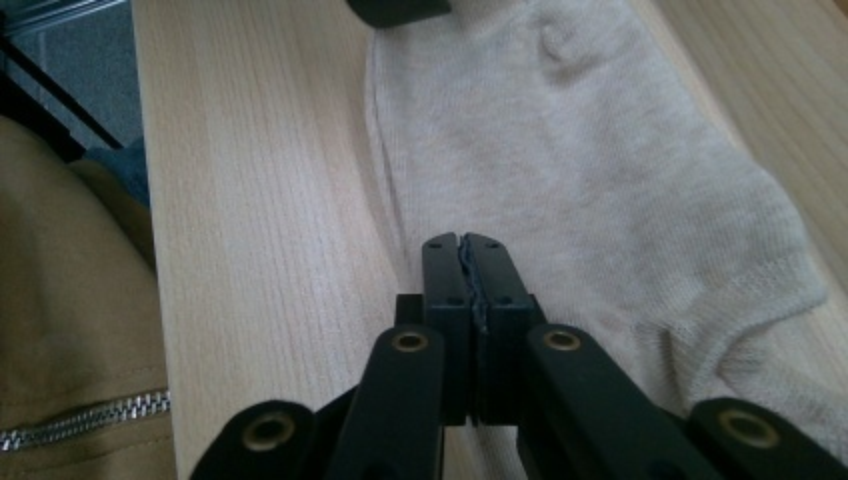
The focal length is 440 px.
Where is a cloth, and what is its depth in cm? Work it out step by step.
Location: (549, 149)
Edges: (368, 61), (824, 297)
Apparent span = sqrt((824 - 368)^2 + (297 - 61)^2) = 513 px
True span: about 13.1 cm
Depth = focal length * true span / apparent span = 440 * 13.1 / 513 = 11.2 cm
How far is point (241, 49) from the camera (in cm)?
14.9
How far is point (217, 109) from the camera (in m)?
0.142
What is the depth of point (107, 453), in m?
0.126
